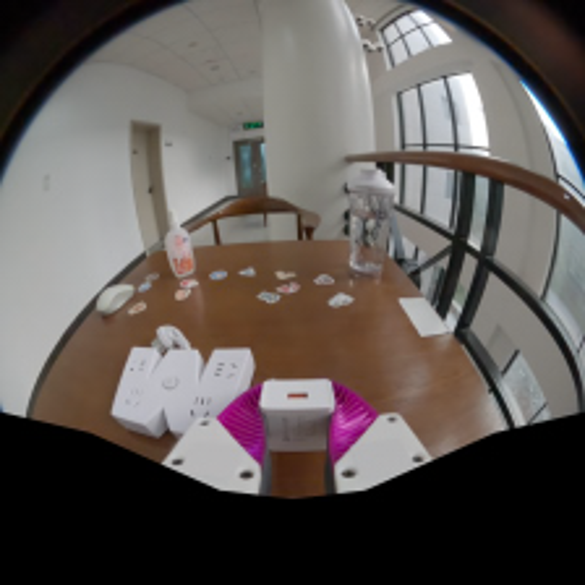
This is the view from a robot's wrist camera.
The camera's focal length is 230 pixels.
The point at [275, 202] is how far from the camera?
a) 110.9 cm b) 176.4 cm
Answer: a
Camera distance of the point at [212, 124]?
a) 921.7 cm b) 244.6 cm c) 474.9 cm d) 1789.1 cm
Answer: c
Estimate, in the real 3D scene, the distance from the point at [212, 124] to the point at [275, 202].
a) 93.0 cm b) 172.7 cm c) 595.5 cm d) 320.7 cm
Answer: c
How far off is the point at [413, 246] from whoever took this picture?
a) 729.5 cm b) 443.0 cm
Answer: b
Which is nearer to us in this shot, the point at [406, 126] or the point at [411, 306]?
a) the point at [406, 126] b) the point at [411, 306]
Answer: b
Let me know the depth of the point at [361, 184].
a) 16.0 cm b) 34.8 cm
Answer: b
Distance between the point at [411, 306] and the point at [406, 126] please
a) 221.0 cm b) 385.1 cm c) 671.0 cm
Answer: c
